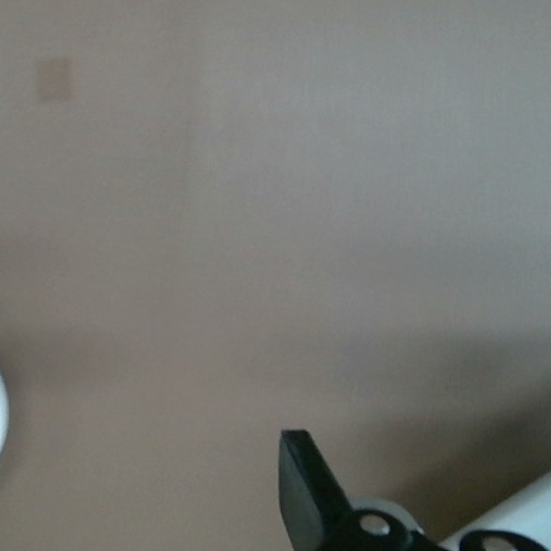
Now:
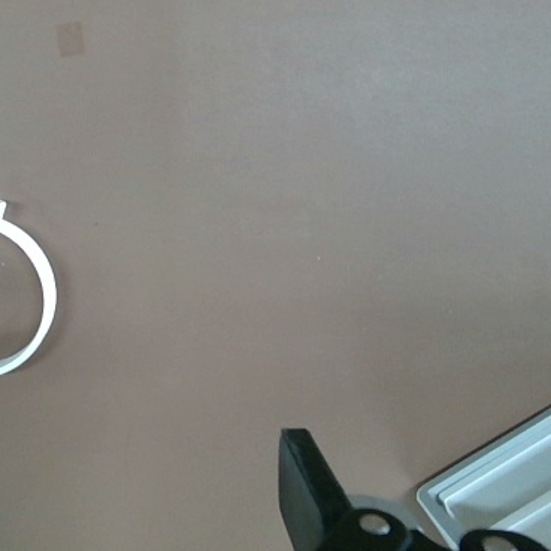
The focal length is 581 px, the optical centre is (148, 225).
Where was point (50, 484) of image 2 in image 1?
out of view
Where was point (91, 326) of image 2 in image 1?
[50, 466]
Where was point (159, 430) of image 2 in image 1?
out of view
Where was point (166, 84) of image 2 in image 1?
[178, 152]
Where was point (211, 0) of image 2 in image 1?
[247, 48]
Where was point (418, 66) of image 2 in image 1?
[495, 158]
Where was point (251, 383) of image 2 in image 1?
[254, 545]
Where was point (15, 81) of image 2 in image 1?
out of view
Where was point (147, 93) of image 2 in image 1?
[151, 161]
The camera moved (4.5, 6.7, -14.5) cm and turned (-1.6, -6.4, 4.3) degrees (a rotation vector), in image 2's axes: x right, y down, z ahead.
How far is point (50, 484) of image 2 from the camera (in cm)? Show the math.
Same point in image 1: out of view, so can't triangulate
Depth ≈ 59.8 cm
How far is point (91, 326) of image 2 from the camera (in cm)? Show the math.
Same point in image 1: (50, 466)
Lens distortion: small
Corrected for the turn = (50, 466) rotated by (1.6, 6.4, -4.3) degrees = (134, 449)
Parallax in y = 449 − 326 = 123 px
Pixels from centre = 449 − 225 = 224 px
Depth = (focal length × move down − pixels from centre × move ahead) ÷ parallax = (581 × 6.7 − 224 × (-14.5)) ÷ 123 = (3892.7 − (-3248)) ÷ 123 = 7140.7 ÷ 123 = 58.1 cm
